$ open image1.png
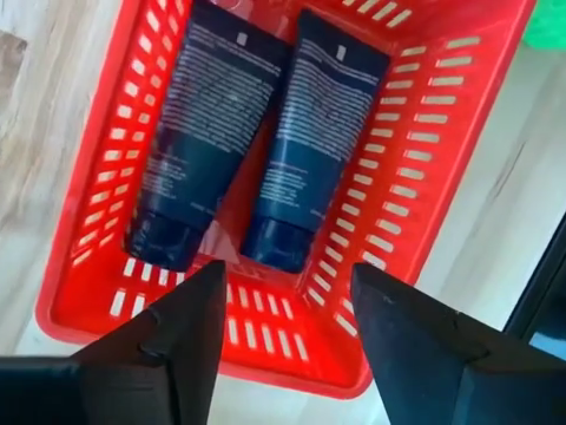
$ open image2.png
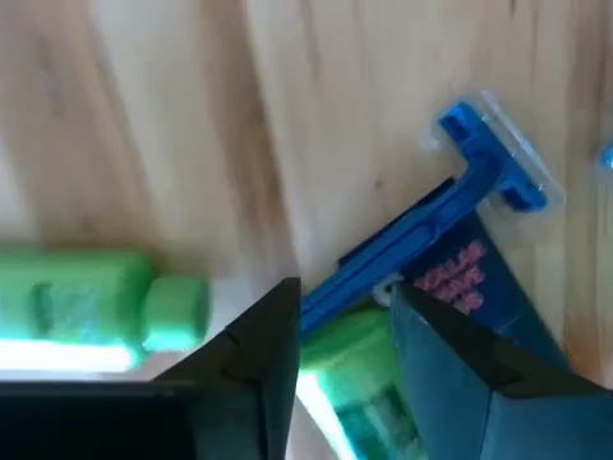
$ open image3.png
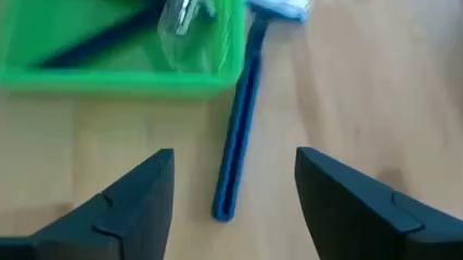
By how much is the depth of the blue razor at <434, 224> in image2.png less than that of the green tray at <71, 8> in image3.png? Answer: 8.3 centimetres
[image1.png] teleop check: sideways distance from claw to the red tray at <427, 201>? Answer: 5.2 centimetres right
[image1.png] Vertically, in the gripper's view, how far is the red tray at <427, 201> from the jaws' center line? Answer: 1.4 centimetres up
